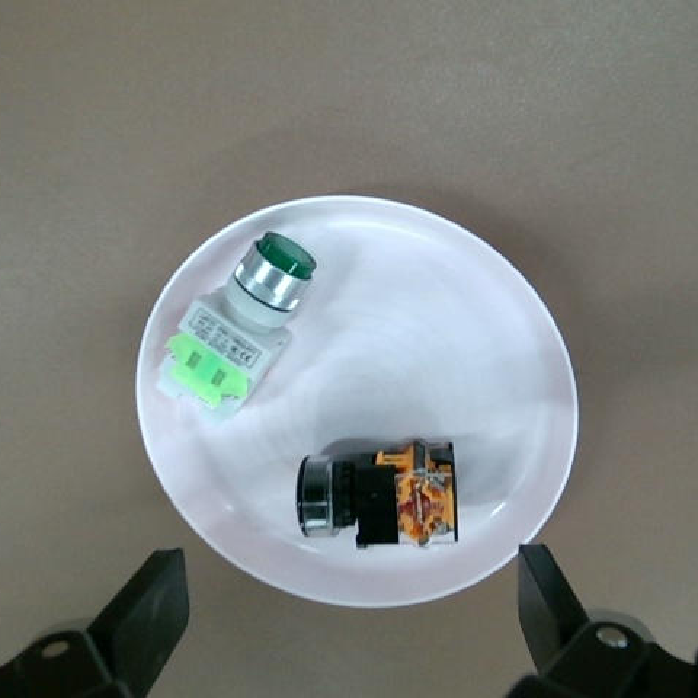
Set the gripper width for the white plate: how wide is it?
0.181 m
